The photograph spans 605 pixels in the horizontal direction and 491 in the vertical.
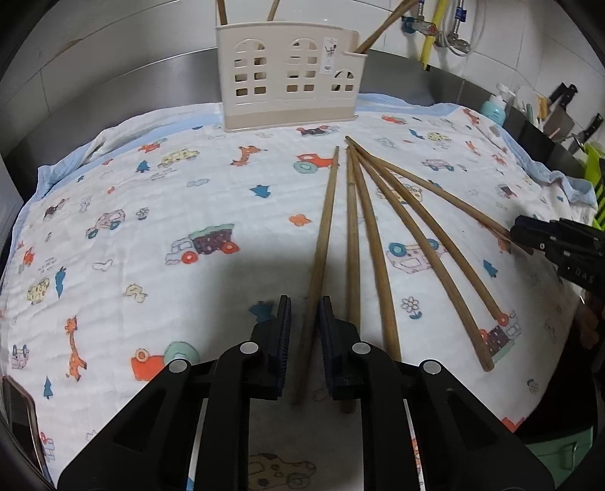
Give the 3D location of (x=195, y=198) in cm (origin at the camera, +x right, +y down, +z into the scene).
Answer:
(-9.3, -3.9, 18.0)

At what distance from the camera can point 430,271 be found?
149 mm

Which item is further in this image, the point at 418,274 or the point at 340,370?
the point at 418,274

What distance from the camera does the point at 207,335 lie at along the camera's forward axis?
0.113m

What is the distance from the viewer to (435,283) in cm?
14.3

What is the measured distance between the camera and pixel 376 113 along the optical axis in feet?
1.133

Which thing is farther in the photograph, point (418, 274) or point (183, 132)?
point (183, 132)

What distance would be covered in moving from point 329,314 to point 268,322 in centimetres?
2.8

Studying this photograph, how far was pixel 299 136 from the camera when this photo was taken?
0.844 feet

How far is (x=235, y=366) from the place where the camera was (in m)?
0.067

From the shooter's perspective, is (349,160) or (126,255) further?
(349,160)

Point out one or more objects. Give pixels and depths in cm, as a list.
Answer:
- printed cloth (151, 211): 16.8 cm
- cream utensil holder (287, 76): 22.4 cm

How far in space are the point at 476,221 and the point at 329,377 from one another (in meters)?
0.212

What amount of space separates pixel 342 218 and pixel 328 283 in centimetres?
5.8

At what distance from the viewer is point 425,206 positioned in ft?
0.631

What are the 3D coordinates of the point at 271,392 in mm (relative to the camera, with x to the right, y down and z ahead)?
(-11, 48, 65)

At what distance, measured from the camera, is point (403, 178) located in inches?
8.54

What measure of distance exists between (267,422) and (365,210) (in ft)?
0.528
